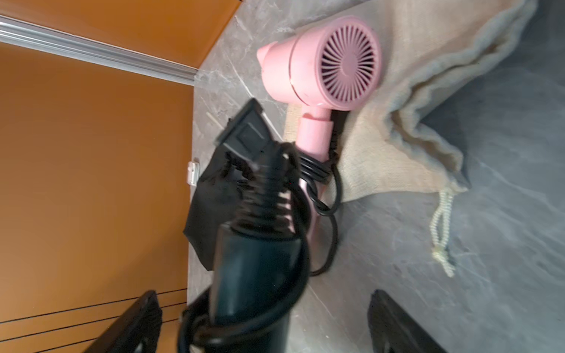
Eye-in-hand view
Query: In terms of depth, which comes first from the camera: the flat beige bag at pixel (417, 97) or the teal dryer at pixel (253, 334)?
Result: Comparing the flat beige bag at pixel (417, 97) with the teal dryer at pixel (253, 334), the nearer to the camera is the teal dryer.
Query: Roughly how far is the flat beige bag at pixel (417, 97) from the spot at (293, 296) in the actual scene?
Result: The vector from the flat beige bag at pixel (417, 97) to the spot at (293, 296) has a length of 12.0 centimeters.
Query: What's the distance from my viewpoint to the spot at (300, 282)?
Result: In camera coordinates, the spot at (300, 282) has a depth of 9.6 centimeters.
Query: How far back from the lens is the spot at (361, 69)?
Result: Judging by eye, the spot at (361, 69) is 20.4 centimeters from the camera.
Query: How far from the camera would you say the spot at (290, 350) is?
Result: Looking through the camera, the spot at (290, 350) is about 32.0 centimeters away.
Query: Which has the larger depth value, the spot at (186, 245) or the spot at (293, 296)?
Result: Between the spot at (186, 245) and the spot at (293, 296), the one lying at greater depth is the spot at (186, 245).
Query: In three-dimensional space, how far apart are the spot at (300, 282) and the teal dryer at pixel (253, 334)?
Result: The estimated distance from the teal dryer at pixel (253, 334) to the spot at (300, 282) is 2.3 centimeters.
